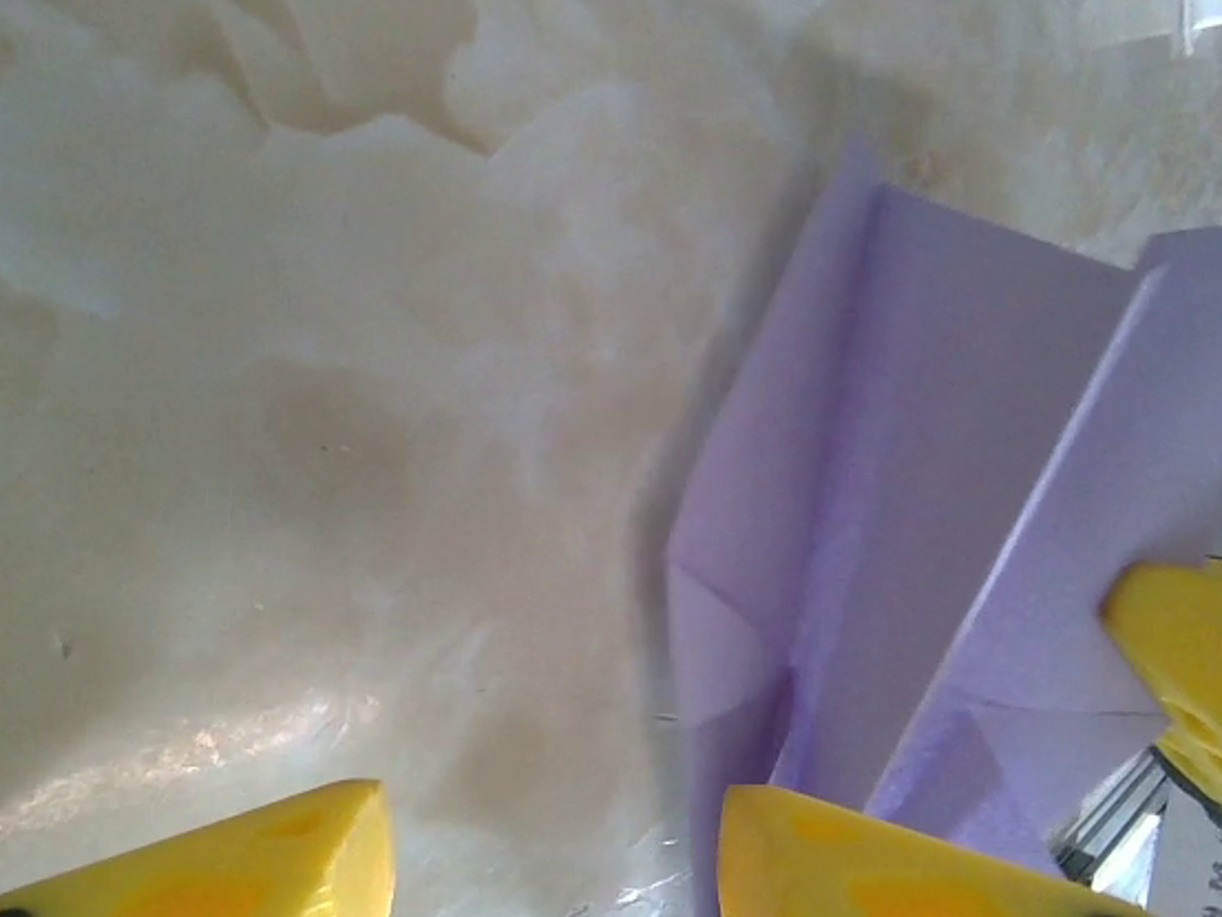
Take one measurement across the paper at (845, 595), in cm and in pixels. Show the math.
True size ≈ 9.6 cm
Endpoints: (669, 559), (1115, 650)
Apparent size = √((1115 − 669)² + (650 − 559)²) = 455 px
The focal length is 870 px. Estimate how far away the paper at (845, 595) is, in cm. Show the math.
Distance from the camera = focal length × true size ÷ apparent size = 870 × 9.6 ÷ 455 = 18.4 cm
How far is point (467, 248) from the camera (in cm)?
12.8
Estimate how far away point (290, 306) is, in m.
0.111
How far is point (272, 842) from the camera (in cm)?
7.7
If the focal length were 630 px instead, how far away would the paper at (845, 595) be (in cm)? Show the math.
Distance from the camera = focal length × true size ÷ apparent size = 630 × 9.6 ÷ 455 = 13.3 cm
